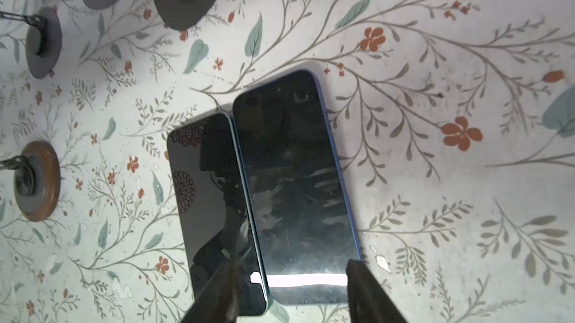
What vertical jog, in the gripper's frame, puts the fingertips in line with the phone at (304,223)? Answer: down 3.8 centimeters
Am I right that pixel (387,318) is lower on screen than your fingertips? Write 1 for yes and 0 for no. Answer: 1
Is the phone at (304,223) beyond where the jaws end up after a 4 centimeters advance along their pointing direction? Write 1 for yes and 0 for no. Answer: 1
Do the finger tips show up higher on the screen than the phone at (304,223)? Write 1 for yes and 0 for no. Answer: 0
